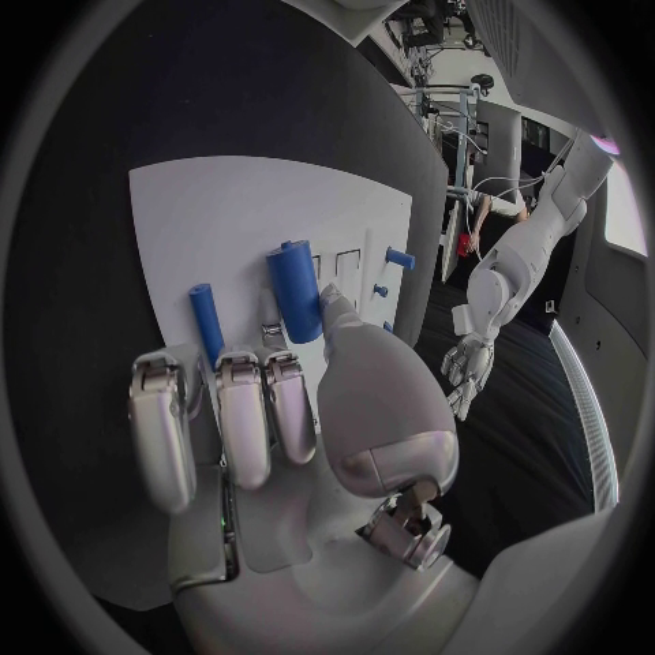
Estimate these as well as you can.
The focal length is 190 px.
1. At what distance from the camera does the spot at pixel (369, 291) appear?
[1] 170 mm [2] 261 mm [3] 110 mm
2
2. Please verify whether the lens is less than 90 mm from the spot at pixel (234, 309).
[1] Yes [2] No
2
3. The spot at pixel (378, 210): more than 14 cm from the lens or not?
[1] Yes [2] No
1
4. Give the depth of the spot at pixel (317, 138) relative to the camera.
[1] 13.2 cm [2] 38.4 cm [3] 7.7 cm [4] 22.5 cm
1
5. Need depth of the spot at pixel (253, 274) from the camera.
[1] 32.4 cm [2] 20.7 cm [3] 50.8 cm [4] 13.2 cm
4
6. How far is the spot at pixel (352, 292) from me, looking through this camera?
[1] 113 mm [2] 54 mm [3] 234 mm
3
